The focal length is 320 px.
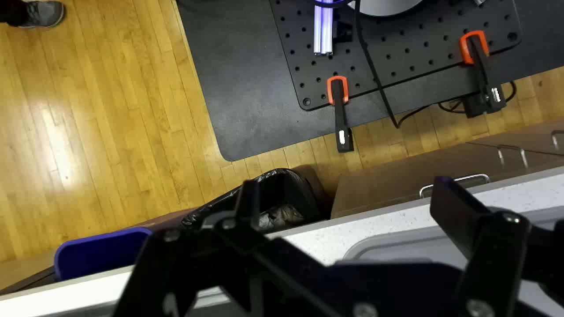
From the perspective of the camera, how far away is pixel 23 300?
23.00 inches

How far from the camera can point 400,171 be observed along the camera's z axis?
928 millimetres

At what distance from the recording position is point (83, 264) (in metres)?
1.044

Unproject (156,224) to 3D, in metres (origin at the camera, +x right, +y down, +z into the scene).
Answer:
(-0.432, 0.234, 1.084)

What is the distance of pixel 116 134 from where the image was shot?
1513mm

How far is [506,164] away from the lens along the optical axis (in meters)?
0.625

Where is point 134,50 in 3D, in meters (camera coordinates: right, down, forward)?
(-0.681, -0.470, 1.452)

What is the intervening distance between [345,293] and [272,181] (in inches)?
30.37

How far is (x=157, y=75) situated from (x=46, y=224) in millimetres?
977

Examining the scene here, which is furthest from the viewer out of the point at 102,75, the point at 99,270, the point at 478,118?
the point at 102,75

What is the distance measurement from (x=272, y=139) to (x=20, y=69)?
68.24 inches

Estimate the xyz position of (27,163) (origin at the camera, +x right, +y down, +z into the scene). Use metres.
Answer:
(-1.308, 0.042, 1.634)

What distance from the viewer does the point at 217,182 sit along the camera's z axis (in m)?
1.432

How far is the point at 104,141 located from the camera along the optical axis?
5.022ft

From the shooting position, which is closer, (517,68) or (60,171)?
(517,68)

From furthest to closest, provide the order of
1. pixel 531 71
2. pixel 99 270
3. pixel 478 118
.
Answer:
pixel 478 118, pixel 99 270, pixel 531 71

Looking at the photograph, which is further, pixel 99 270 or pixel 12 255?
pixel 12 255

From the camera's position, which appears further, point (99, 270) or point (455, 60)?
point (99, 270)

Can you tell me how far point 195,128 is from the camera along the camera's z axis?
1427 millimetres

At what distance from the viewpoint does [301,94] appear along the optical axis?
1.583ft

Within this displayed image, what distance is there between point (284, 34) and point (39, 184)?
1.724 metres

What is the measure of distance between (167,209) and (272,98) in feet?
3.872

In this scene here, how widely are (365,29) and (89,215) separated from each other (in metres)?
1.633
